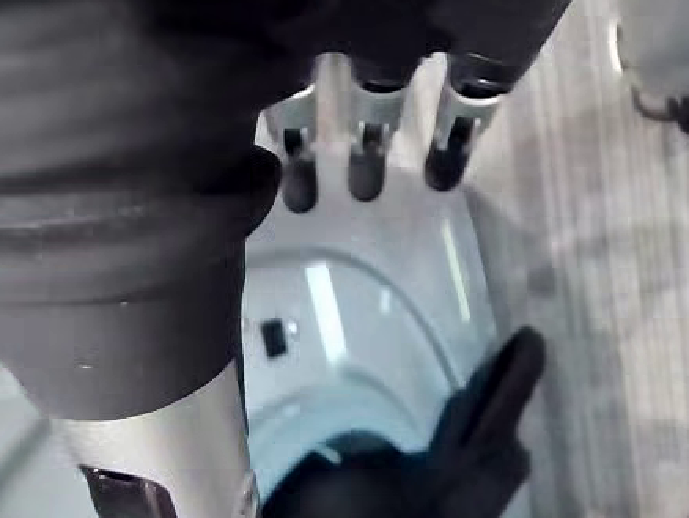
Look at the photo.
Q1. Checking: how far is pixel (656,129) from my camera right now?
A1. 497 mm.

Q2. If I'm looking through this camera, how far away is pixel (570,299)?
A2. 572 mm.

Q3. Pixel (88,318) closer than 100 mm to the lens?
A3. Yep.

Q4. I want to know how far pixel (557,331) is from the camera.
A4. 586 mm.

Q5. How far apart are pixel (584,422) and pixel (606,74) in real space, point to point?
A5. 427 mm.

